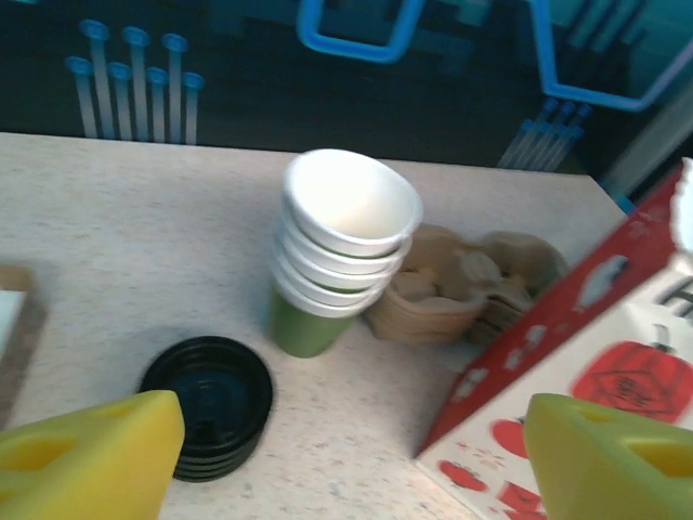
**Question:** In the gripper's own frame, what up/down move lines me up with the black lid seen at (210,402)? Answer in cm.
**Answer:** down: 14.9

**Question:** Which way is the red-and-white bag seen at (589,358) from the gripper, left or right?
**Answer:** right

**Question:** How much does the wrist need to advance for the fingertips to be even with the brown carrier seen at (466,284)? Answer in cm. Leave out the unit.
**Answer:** 26.8

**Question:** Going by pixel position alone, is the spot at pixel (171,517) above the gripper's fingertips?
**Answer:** no

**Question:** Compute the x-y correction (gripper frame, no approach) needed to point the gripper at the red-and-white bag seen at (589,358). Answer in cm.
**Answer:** right: 11.8, then down: 6.5

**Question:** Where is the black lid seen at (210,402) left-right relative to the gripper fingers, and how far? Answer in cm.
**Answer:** left: 9.9

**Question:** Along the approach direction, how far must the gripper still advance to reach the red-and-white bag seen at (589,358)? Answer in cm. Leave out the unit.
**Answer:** 9.7

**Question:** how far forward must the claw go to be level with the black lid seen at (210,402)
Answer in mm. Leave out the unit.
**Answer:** 147

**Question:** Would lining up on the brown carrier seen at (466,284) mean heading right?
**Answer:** yes

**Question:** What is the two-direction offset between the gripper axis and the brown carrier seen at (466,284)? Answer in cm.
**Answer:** right: 10.3, then down: 12.3

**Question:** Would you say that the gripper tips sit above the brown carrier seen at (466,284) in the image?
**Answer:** no

